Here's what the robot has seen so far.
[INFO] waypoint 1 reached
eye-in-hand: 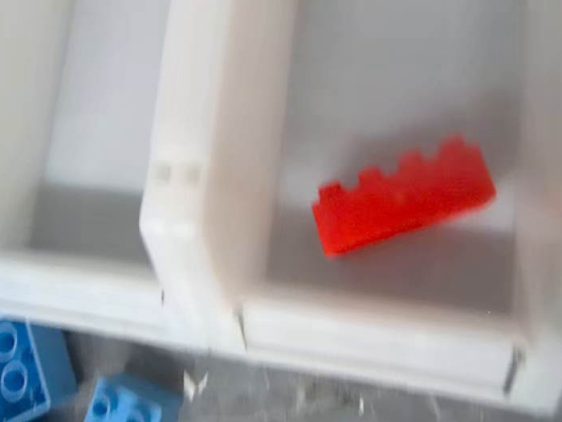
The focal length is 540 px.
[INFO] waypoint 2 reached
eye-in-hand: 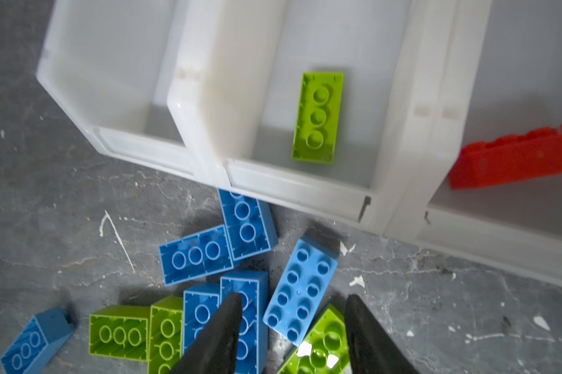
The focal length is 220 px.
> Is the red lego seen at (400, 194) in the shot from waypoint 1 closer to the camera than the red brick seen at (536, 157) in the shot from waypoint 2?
Nope.
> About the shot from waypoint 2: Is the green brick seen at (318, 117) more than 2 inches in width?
Nope.
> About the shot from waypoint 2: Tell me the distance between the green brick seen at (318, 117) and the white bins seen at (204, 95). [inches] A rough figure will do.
3 inches.
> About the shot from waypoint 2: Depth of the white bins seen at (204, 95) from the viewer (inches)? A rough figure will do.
5 inches.
